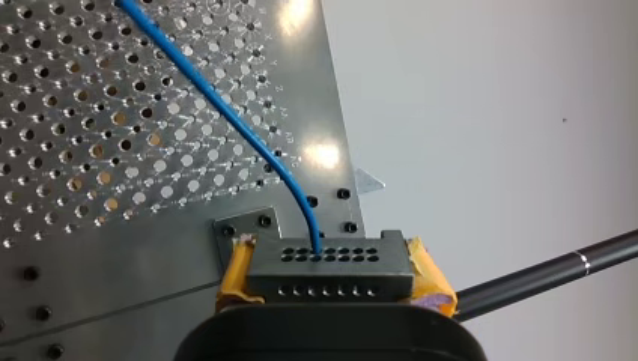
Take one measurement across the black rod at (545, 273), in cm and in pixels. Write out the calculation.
Real size ≈ 2.8 cm
Opposite edges: (542, 263), (551, 288)
Size in pixels = √((551 - 542)² + (288 - 263)²) = 27 px
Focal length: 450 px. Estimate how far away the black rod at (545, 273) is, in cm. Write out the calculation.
Depth = focal length · real size / size in pixels = 450 · 2.8 / 27 = 46.7 cm
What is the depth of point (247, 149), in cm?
36.1
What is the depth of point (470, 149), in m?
0.45
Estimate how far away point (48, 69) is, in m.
0.32
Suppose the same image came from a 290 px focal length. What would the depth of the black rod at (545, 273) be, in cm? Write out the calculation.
Depth = focal length · real size / size in pixels = 290 · 2.8 / 27 = 30.1 cm
